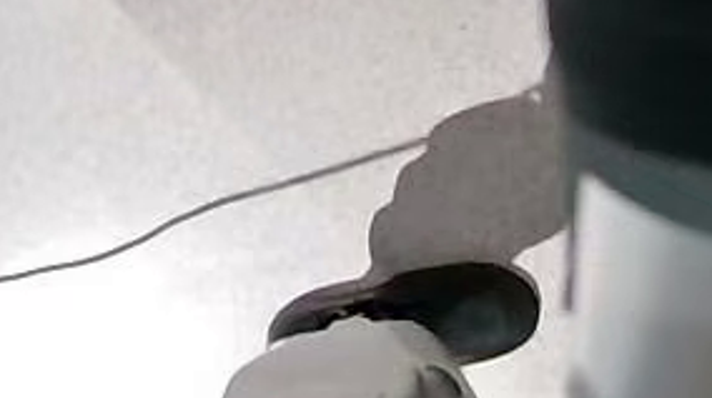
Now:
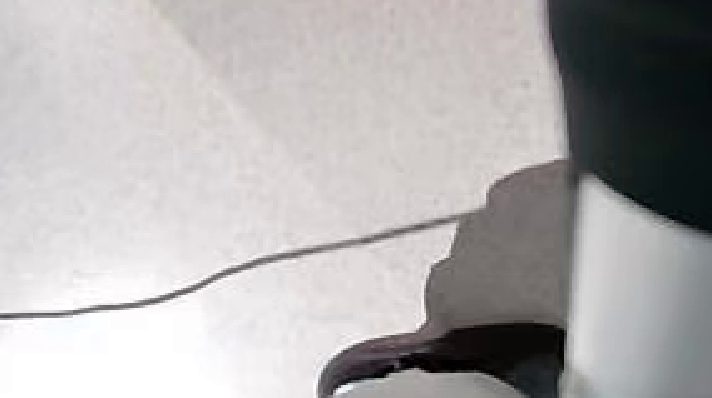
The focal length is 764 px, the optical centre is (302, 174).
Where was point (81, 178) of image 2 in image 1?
[15, 148]
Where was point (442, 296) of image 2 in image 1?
[386, 242]
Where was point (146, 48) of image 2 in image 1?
[73, 9]
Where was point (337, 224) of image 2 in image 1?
[278, 178]
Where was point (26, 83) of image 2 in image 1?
out of view
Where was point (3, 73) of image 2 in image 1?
out of view
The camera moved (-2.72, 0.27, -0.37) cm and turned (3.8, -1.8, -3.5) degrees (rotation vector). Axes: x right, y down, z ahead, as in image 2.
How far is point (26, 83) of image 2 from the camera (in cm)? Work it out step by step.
In image 1: out of view, so can't triangulate
Estimated depth ≈ 62.7 cm
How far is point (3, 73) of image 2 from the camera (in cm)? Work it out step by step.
In image 1: out of view, so can't triangulate
Estimated depth ≈ 63.1 cm
